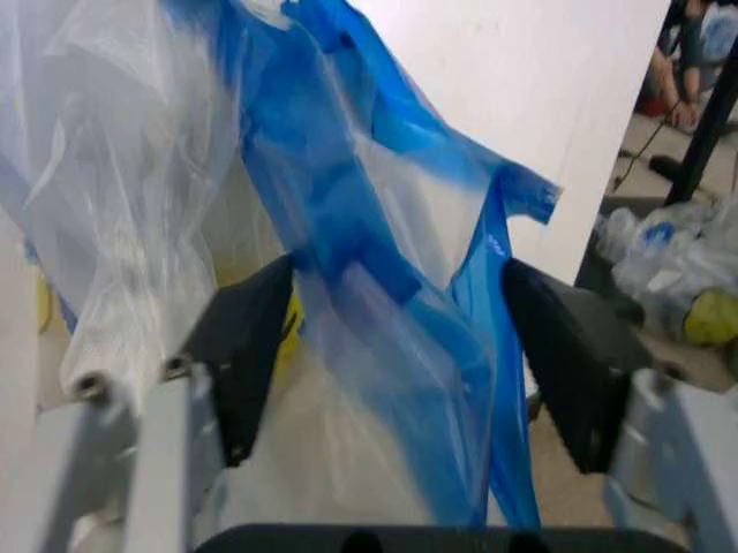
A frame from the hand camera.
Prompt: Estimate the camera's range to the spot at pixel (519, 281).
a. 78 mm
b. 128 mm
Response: b

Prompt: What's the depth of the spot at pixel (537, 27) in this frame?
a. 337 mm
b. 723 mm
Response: a

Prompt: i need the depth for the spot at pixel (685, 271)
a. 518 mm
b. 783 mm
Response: b

